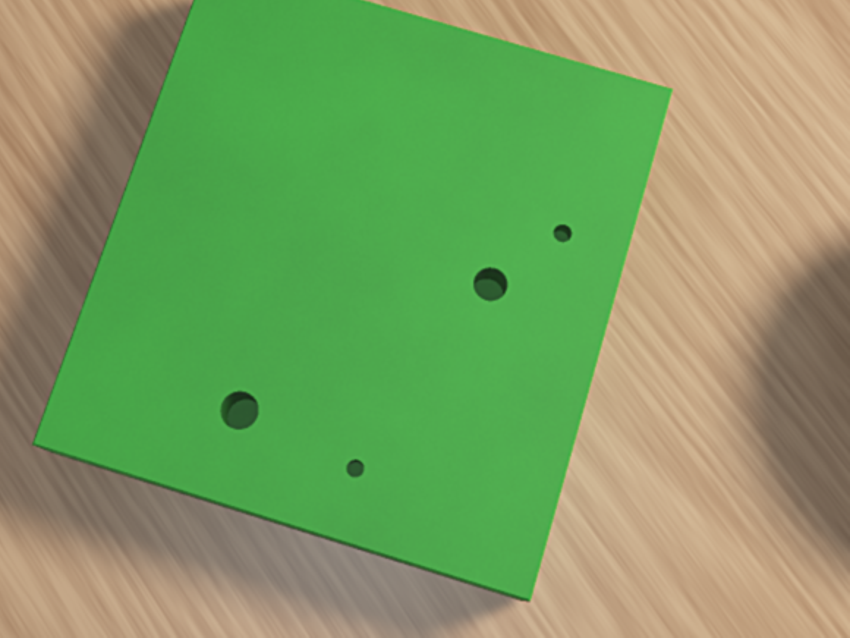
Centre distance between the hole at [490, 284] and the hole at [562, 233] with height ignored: 2.1cm
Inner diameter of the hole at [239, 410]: 0.9cm
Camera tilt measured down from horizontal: 79 degrees
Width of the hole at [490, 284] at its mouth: 0.8cm
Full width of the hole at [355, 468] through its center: 0.4cm
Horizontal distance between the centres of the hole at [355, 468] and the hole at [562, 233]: 7.4cm
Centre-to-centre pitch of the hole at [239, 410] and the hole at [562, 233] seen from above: 8.6cm
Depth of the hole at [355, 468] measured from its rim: 0.7cm
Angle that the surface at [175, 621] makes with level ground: 0 degrees
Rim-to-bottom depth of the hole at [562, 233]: 0.6cm
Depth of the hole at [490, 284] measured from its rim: 1.3cm
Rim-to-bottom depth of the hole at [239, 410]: 1.5cm
